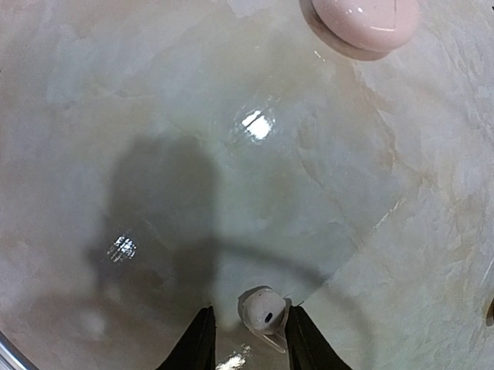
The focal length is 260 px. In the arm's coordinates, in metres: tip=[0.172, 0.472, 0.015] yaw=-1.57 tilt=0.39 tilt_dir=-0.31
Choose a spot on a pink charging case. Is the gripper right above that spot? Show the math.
Pink charging case: pixel (380, 26)
Spot straight below the gripper: (251, 319)
Offset right in the image ≈ 0.048 m
Offset up in the image ≈ 0.109 m
Image right, in the arm's axes = (cos(yaw), sin(yaw)) = (cos(-1.57), sin(-1.57)) = (0.001, -1.000)
Image up, in the arm's axes = (-sin(yaw), cos(yaw)) = (1.000, 0.001)
Move = offset right × image right + offset up × image up = 0.048 × (0.001, -1.000) + 0.109 × (1.000, 0.001) = (0.109, -0.048) m
Goal = tip + move = (0.172, 0.472) + (0.109, -0.048) = (0.281, 0.424) m
Distance to move = √(0.109² + (-0.048)²) = 0.119 m
Lined up (within 0.02 m)? 0.119 ≥ 0.02, so no
